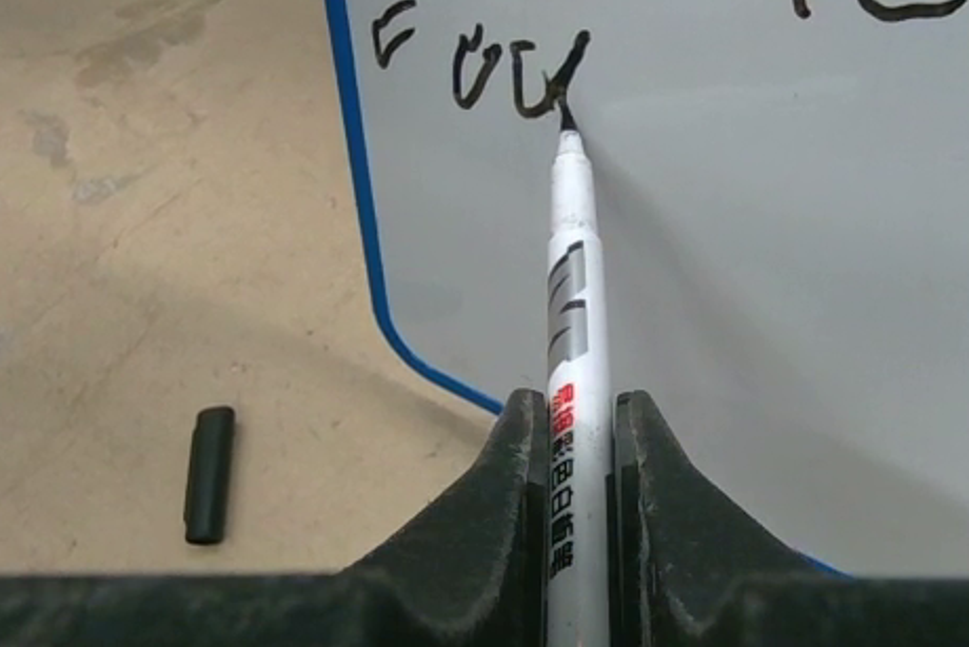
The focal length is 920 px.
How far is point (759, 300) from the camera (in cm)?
18.9
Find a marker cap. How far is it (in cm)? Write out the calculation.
Pixel: (207, 475)
Endpoints: (203, 543), (215, 405)
Span in pixels = √((215 − 203)² + (543 − 405)²) = 139 px
Actual span ≈ 4.3 cm
Distance from the camera = focal length × actual span ÷ span in pixels = 920 × 4.3 ÷ 139 = 28.5 cm
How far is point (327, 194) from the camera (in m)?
0.336
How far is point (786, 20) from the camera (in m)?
0.149
